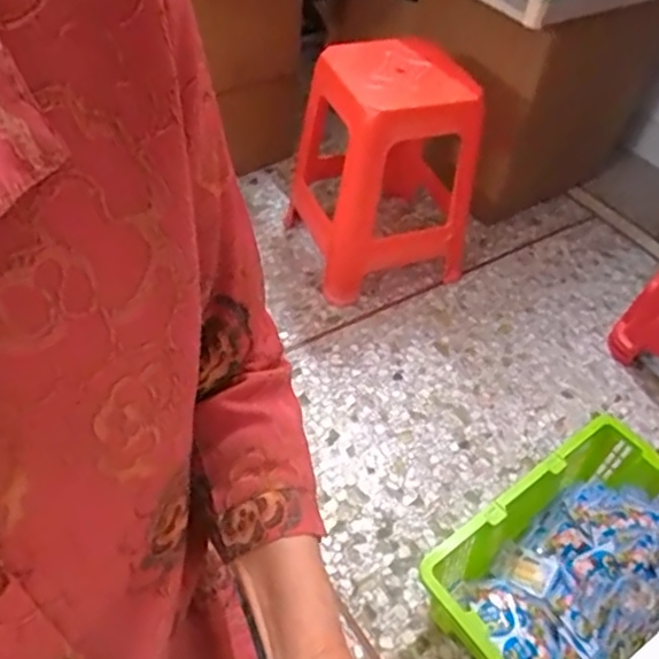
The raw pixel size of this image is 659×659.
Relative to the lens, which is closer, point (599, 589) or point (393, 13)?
point (599, 589)

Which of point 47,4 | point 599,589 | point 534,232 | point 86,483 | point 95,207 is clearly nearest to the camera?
point 47,4

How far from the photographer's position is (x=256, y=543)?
0.335 metres

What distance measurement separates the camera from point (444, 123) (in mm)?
1205

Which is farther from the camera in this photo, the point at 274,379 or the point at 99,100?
the point at 274,379

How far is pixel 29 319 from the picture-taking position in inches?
9.16

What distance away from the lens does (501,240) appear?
1.601 m

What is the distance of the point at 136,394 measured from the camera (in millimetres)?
268

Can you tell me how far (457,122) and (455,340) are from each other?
1.524 ft

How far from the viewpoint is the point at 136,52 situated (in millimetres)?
229

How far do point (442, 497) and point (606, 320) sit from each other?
0.573 meters

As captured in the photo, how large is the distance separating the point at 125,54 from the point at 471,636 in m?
0.857

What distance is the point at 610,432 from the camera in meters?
1.105

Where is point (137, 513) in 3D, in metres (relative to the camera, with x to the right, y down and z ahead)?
(-0.084, 0.080, 0.283)

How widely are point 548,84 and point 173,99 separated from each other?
1.578 m

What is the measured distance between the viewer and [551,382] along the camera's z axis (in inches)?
53.13

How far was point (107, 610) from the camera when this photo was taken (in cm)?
30.1

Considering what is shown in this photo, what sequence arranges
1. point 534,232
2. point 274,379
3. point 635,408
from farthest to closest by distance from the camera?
point 534,232
point 635,408
point 274,379

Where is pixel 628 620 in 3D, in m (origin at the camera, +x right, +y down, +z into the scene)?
(0.442, 0.430, 0.959)

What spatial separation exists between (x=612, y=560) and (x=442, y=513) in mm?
279

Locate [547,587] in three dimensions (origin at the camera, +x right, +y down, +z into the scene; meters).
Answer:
(0.337, 0.399, 1.005)

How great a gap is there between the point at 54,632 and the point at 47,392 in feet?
0.359

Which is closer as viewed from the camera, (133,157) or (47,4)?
(47,4)
